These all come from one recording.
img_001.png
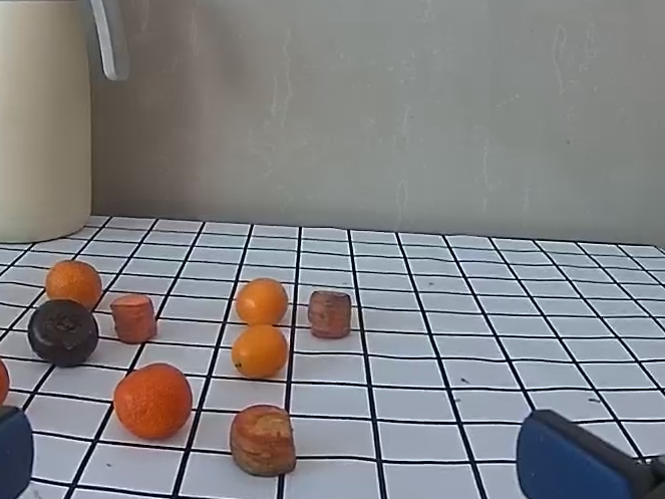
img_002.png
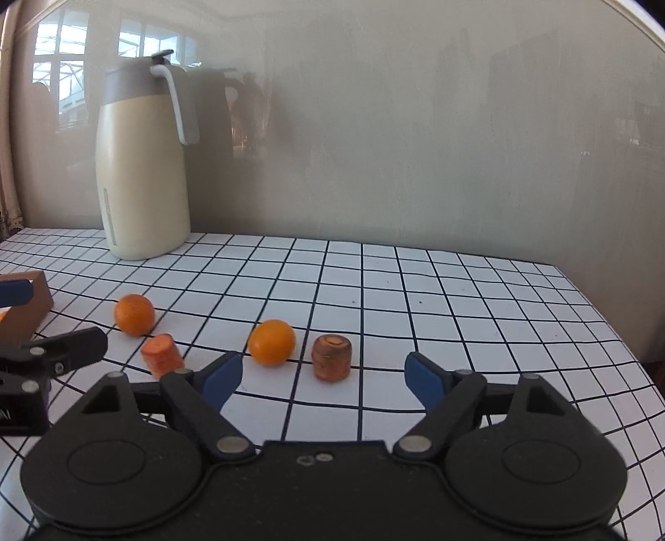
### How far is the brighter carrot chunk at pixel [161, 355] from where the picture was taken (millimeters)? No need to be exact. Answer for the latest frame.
about 197 millimeters

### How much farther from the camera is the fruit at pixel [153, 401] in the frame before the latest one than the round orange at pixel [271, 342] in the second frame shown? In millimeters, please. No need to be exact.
139 millimeters

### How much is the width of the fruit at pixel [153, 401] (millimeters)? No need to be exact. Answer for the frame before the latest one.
about 39 millimeters

